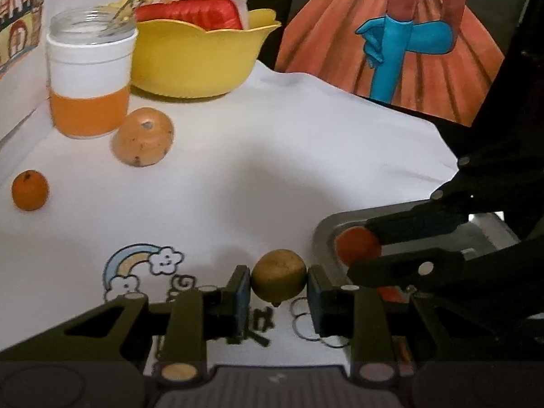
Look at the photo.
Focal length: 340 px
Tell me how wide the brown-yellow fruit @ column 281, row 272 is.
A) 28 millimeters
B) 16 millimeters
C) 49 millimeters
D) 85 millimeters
A) 28 millimeters
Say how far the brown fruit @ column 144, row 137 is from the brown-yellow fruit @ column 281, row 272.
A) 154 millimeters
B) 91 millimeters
A) 154 millimeters
